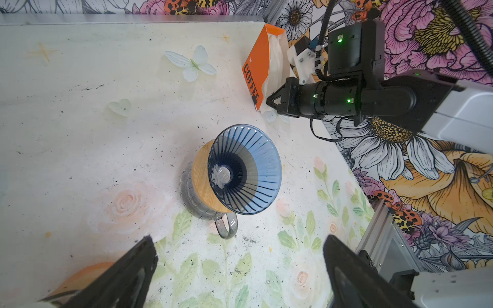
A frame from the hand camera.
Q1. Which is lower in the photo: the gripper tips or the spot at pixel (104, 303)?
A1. The spot at pixel (104, 303)

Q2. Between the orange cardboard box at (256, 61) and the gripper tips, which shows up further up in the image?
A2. The orange cardboard box at (256, 61)

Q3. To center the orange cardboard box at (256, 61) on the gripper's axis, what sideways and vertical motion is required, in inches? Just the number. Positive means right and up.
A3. [1.7, 3.0]

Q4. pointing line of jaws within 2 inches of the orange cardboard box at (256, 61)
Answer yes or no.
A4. No

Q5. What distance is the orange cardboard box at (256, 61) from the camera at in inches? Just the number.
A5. 16.4

